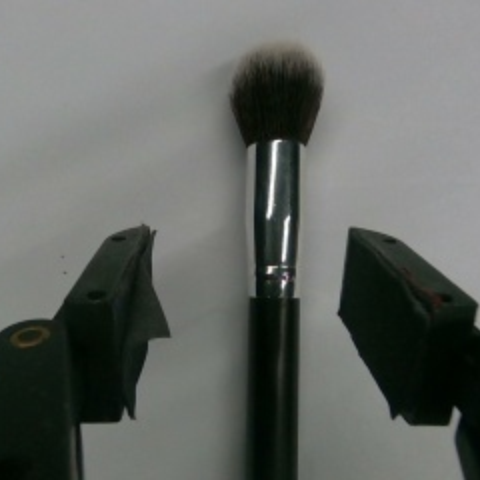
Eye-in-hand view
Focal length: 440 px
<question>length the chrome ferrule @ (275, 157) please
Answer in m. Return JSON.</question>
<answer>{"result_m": 0.05}</answer>
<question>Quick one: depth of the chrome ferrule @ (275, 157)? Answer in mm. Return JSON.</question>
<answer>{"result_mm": 141}</answer>
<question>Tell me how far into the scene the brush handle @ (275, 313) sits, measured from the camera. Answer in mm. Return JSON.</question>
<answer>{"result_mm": 138}</answer>
